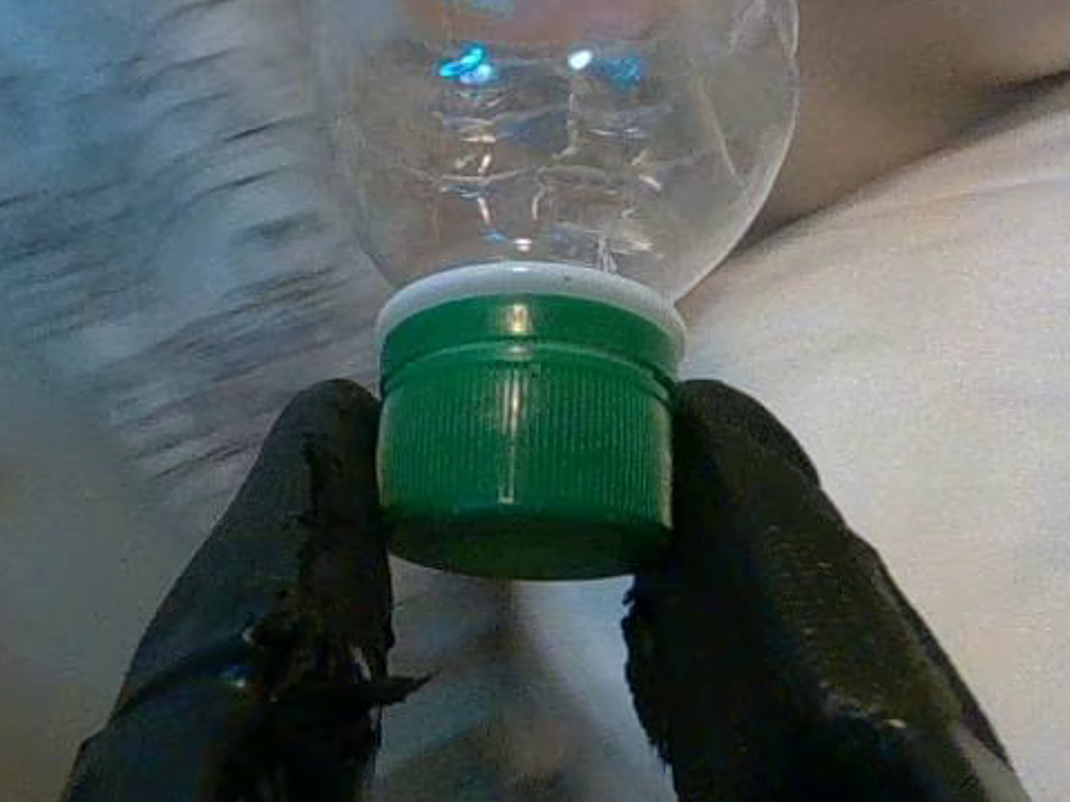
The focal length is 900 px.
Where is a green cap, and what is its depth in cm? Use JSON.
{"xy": [526, 425], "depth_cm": 7.5}
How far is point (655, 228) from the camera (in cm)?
11.0
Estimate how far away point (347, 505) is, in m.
0.077
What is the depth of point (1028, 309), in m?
0.255
